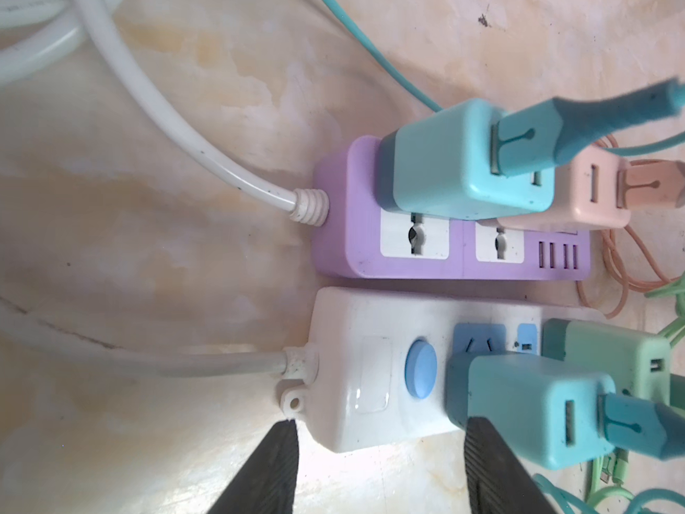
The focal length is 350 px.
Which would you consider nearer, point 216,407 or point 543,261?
point 216,407

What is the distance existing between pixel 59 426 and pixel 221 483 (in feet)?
0.172

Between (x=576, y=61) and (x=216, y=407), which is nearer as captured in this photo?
(x=216, y=407)

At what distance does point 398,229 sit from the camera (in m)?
0.131

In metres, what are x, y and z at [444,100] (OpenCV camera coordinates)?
(0.056, -0.080, 0.182)

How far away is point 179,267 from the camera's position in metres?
0.126

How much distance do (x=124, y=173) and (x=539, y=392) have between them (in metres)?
0.146

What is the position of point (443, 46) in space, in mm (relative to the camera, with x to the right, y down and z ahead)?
(56, -108, 183)

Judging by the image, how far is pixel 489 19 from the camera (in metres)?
0.200

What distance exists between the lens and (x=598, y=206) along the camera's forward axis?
113 millimetres

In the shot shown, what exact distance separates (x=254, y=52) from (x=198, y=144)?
2.06 inches

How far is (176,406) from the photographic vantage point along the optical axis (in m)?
0.126

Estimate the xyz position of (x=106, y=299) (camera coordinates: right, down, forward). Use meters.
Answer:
(-0.072, 0.012, 0.118)

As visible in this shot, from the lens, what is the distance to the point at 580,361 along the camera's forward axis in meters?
0.151

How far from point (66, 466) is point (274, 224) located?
0.091m

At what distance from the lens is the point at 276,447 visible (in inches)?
3.33

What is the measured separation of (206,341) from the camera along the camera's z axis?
13.0cm

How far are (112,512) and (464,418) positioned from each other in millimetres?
117

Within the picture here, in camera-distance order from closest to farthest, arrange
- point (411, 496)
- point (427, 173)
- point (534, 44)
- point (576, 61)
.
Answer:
point (427, 173), point (411, 496), point (534, 44), point (576, 61)

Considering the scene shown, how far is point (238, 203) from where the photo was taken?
0.442 ft

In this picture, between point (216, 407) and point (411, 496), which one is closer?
point (216, 407)

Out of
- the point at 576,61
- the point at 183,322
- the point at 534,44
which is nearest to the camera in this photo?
the point at 183,322

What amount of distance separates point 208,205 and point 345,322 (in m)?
0.063
